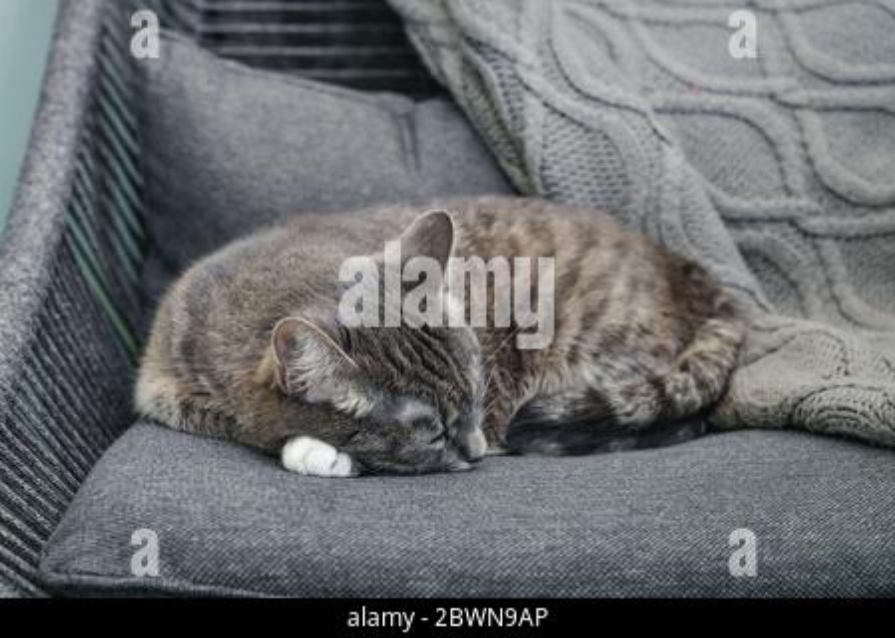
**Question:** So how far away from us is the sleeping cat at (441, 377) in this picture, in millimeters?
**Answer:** 1073

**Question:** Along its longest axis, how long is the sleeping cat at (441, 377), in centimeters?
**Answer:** 40.0

